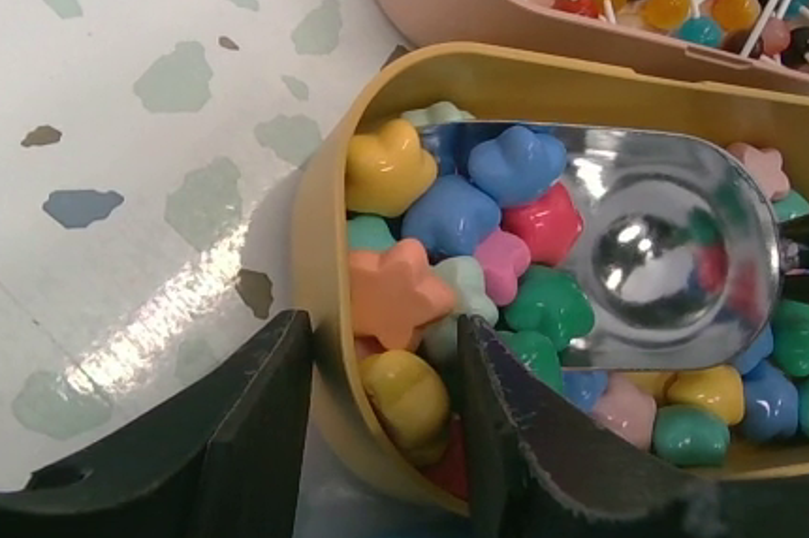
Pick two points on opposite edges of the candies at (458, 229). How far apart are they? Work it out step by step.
Real size: about 1.7 cm
Edge pixels: (425, 196), (478, 249)
Apparent size = sqrt((478 - 425)^2 + (249 - 196)^2) = 75 px
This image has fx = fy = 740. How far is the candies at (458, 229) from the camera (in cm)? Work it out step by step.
Depth = focal length * real size / apparent size = 740 * 1.7 / 75 = 16.8 cm
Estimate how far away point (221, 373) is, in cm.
10.7
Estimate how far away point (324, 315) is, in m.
0.142
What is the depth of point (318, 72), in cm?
19.7
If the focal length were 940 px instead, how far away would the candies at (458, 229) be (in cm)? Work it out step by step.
Depth = focal length * real size / apparent size = 940 * 1.7 / 75 = 21.3 cm
